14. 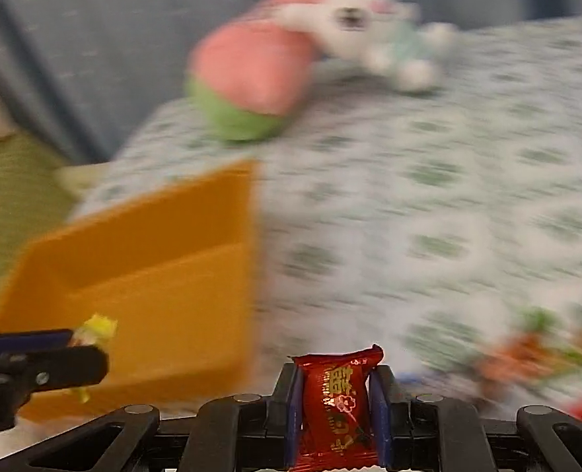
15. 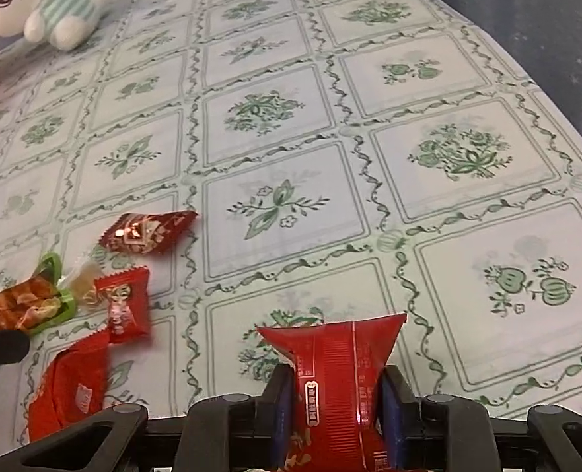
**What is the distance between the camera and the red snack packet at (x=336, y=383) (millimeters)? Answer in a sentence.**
From the lens, the red snack packet at (x=336, y=383) is about 126 mm away.

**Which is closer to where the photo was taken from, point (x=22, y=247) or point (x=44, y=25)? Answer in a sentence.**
Comparing point (x=22, y=247) and point (x=44, y=25), the smaller distance from the camera belongs to point (x=22, y=247).

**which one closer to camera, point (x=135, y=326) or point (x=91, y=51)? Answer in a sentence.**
When point (x=135, y=326) and point (x=91, y=51) are compared by distance to the camera, the closer is point (x=135, y=326).

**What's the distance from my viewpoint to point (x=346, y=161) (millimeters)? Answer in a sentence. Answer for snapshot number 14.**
In camera coordinates, point (x=346, y=161) has a depth of 487 mm.

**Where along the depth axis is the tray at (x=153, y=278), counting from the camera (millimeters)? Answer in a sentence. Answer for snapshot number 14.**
Looking through the camera, the tray at (x=153, y=278) is about 457 mm away.

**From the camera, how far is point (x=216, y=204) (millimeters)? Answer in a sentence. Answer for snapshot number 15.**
Measured from the camera, point (x=216, y=204) is 276 mm away.

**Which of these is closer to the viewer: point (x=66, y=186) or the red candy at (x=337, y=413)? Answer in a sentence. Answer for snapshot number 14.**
Comparing point (x=66, y=186) and the red candy at (x=337, y=413), the smaller distance from the camera belongs to the red candy at (x=337, y=413).

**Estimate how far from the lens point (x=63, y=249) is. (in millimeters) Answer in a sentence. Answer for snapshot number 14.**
The range from the camera to point (x=63, y=249) is 469 mm.

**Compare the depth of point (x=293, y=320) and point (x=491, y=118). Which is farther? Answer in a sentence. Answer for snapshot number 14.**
Checking point (x=293, y=320) against point (x=491, y=118), the farther from the camera turns out to be point (x=491, y=118).

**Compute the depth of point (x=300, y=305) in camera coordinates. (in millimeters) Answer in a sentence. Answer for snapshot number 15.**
The image puts point (x=300, y=305) at a depth of 219 mm.

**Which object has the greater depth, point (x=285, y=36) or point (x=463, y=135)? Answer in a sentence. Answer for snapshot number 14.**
Between point (x=285, y=36) and point (x=463, y=135), the one lying at greater depth is point (x=285, y=36).

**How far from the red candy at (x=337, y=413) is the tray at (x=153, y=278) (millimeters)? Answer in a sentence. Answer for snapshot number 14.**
A string stretched from the tray at (x=153, y=278) to the red candy at (x=337, y=413) would measure 367 mm.

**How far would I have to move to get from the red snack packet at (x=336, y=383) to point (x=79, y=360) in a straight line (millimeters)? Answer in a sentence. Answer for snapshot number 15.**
The distance from the red snack packet at (x=336, y=383) to point (x=79, y=360) is 143 mm.

